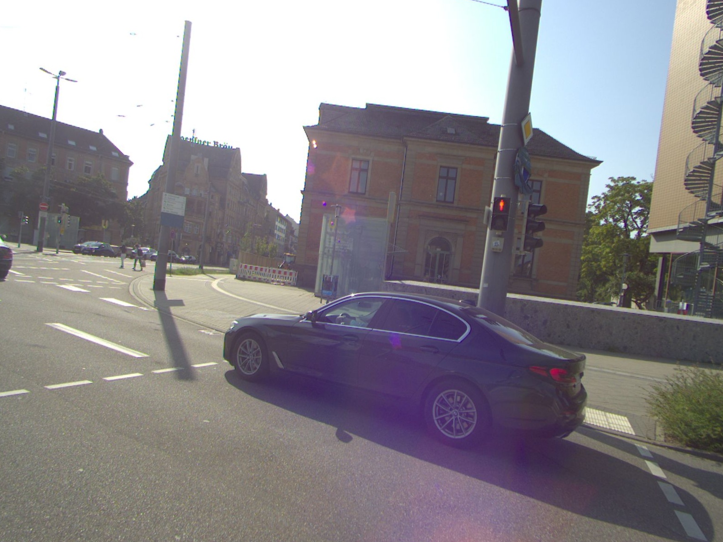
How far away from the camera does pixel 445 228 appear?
3141cm

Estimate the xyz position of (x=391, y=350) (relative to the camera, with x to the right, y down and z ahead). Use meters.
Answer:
(0.34, 0.87, 5.11)

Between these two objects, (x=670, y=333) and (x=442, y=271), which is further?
(x=442, y=271)

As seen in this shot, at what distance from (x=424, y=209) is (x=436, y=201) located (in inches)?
40.1

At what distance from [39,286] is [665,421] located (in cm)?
1643

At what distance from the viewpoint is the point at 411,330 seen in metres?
5.32

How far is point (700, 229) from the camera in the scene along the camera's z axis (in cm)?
2907

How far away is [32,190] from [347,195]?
188 ft

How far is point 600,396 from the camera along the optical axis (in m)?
4.66

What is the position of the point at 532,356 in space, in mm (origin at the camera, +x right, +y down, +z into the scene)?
(1661, 800, 4429)

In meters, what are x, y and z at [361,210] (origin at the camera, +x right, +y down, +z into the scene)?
(0.05, -4.12, 32.34)

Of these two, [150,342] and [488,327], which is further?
[150,342]

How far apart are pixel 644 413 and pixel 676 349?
858 centimetres

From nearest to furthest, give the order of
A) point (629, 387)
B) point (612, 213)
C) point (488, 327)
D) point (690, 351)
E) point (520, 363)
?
point (520, 363)
point (488, 327)
point (629, 387)
point (690, 351)
point (612, 213)

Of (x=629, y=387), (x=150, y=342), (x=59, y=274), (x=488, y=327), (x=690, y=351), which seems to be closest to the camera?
(x=488, y=327)

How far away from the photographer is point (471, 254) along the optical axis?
31.5 m

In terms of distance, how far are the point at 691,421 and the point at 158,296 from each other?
1548cm

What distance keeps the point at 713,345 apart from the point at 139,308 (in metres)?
17.1

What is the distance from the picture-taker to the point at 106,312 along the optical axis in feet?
36.0

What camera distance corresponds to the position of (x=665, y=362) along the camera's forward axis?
1305 cm

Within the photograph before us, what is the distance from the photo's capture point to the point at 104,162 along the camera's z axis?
3036 inches

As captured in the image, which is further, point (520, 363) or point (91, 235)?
point (91, 235)

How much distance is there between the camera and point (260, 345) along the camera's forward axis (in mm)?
6111
